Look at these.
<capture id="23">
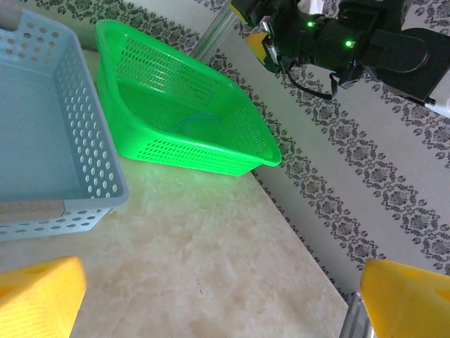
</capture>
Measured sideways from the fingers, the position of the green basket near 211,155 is two centimetres left.
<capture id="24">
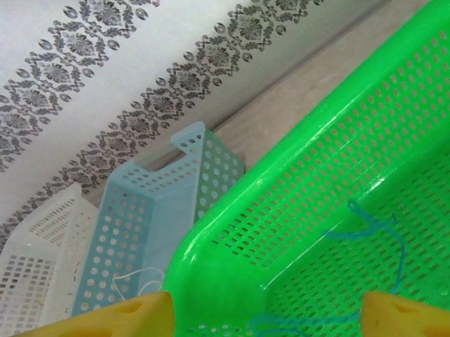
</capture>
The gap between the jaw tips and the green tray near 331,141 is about nineteen centimetres.
